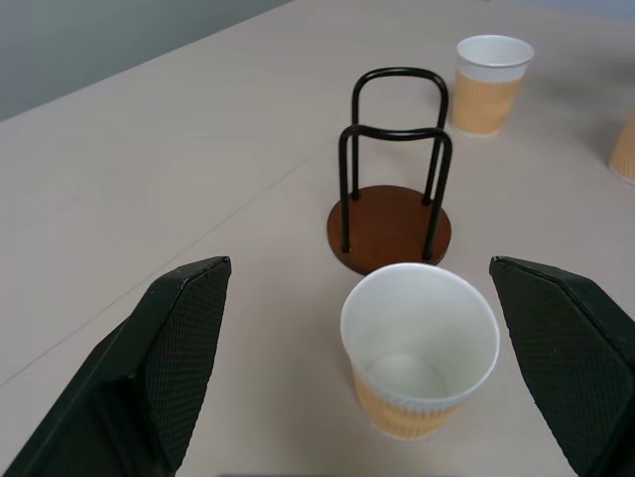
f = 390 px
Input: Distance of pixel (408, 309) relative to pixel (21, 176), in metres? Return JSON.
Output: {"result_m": 0.479}
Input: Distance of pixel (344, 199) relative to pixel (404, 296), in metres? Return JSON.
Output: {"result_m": 0.096}
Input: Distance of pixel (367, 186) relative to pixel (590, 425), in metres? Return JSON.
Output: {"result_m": 0.314}
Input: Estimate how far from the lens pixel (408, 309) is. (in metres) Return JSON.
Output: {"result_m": 0.214}
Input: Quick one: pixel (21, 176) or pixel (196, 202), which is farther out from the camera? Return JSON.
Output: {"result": "pixel (21, 176)"}
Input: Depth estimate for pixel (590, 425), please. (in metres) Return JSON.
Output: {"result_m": 0.066}
